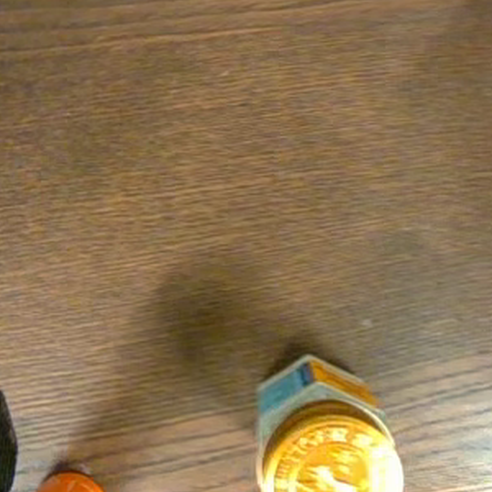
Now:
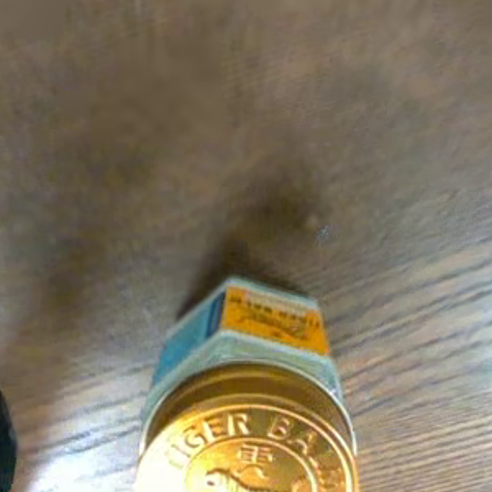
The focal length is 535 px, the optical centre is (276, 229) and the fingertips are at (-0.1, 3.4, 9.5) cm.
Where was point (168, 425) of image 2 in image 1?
[286, 435]
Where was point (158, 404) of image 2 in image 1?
[278, 423]
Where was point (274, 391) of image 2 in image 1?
[353, 416]
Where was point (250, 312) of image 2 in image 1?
[328, 375]
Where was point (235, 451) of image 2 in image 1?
[329, 452]
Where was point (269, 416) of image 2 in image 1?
[351, 431]
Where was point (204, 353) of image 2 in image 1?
[307, 393]
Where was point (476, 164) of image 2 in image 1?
[478, 300]
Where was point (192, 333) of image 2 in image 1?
[289, 384]
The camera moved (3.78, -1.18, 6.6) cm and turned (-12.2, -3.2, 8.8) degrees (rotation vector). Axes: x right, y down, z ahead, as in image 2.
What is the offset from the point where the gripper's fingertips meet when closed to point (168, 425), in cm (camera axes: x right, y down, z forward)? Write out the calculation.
Match in image 1: (286, 435)
Lens distortion: small
Corrected for the turn = (286, 435) rotated by (12.2, 3.2, -8.8) degrees = (336, 307)
Disparity in x = 336 - 168 = 168 px
Pixels from centre = 336 - 276 = 60 px
Depth = (focal length * move right - pixels from centre * move ahead) / disparity = (535 * 3.78 - 60 * 6.6) / 168 = (2022.3 - 396) / 168 = 1626.3 / 168 = 9.7 cm
Right of the camera = (x - centre x) * depth / focal length = (168 - 276) * 9.7 / 535 = -2.0 cm
Down from the camera = (y - centre y) * depth / focal length = (425 - 229) * 9.7 / 535 = 3.6 cm
From the fingertips = (right, down, depth) - fingertips = (-2.0, 3.6, 9.7) - (-0.1, 3.4, 9.5) = (-1.9, 0.2, 0.2) cm
Between the fingers? yes
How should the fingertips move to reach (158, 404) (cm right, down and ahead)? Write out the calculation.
Match in image 1: (278, 423)
Lens distortion: small
Corrected for the turn = (278, 423) rotated by (12.2, 3.2, -8.8) degrees = (327, 298)
Disparity in x = 327 - 158 = 169 px
Pixels from centre = 327 - 276 = 51 px
Depth = (focal length * move right - pixels from centre * move ahead) / disparity = (535 * 3.78 - 51 * 6.6) / 169 = (2022.3 - 336.6) / 169 = 1685.7 / 169 = 10.0 cm
Right of the camera = (x - centre x) * depth / focal length = (158 - 276) * 10.0 / 535 = -2.2 cm
Down from the camera = (y - centre y) * depth / focal length = (404 - 229) * 10.0 / 535 = 3.3 cm
From the fingertips = (right, down, depth) - fingertips = (-2.2, 3.3, 10.0) - (-0.1, 3.4, 9.5) = (-2.1, -0.1, 0.5) cm
Between the fingers? maybe
